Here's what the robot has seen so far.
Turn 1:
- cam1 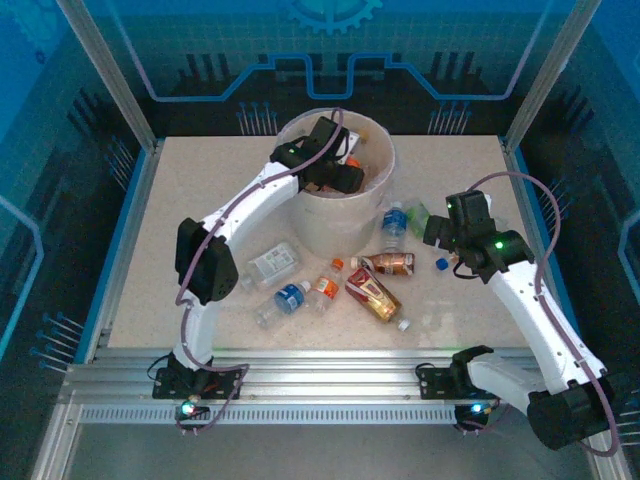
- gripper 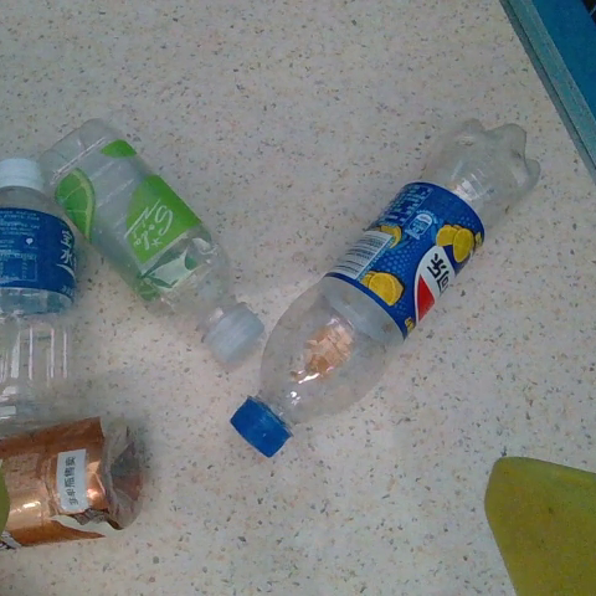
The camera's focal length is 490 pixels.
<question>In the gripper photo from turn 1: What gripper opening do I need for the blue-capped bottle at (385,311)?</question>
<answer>0.05 m.</answer>
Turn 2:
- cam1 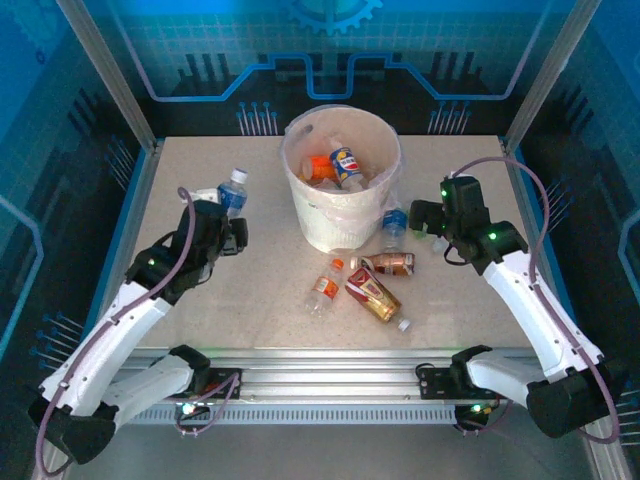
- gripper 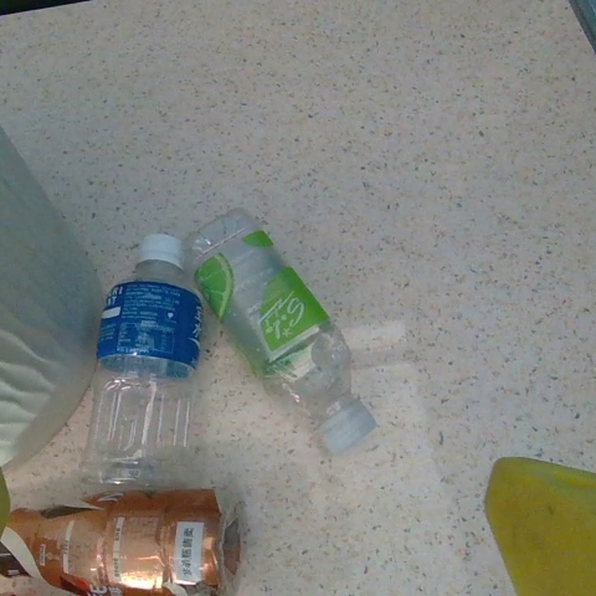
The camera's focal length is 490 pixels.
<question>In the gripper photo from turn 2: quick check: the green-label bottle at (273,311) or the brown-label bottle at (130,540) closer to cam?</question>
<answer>The brown-label bottle.</answer>
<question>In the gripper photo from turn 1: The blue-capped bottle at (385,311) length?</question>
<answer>0.23 m.</answer>
